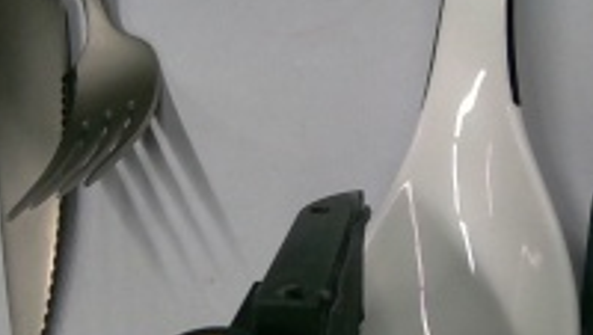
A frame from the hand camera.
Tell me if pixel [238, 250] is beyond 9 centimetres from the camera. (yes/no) Yes
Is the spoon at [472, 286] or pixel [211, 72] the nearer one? The spoon at [472, 286]
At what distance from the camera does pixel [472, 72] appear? 12.3 centimetres
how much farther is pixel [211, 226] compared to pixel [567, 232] 4.5 centimetres
